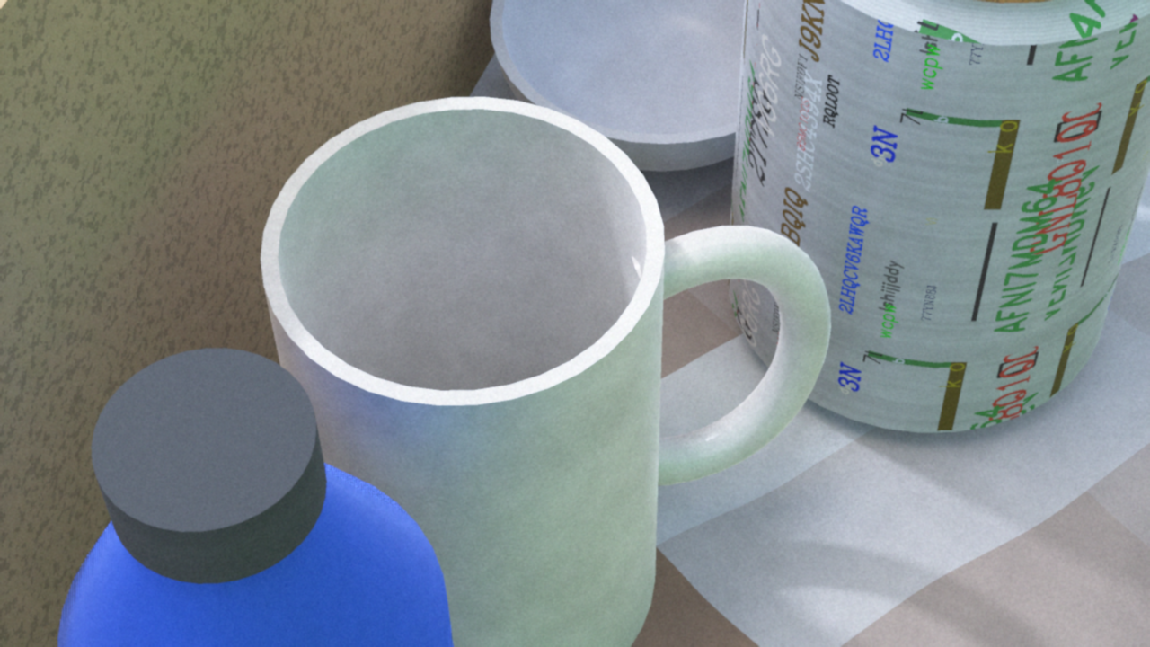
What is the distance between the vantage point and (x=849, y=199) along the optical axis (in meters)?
0.415

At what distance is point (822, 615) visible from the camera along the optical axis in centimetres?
44.4

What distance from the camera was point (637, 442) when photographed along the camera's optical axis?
384mm

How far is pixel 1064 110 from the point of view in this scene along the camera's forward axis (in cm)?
38.7

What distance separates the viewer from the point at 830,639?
0.441 m

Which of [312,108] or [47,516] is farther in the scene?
[312,108]

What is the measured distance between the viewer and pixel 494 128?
39.0cm

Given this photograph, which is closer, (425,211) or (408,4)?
(425,211)

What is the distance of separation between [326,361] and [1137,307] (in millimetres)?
227

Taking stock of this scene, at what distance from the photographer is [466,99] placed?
1.271 ft

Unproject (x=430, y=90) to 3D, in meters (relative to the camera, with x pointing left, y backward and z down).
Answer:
(0.035, -0.511, -0.057)

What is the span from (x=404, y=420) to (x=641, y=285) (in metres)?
0.047

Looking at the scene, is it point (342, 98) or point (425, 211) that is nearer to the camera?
point (425, 211)

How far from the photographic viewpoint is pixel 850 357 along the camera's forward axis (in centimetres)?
45.2

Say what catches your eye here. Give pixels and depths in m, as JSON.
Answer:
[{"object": "mug", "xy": [506, 296], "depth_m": 0.429}]

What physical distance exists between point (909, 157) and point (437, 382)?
0.378 ft

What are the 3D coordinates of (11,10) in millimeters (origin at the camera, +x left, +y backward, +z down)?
(86, -320, -48)

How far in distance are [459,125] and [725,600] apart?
124 mm
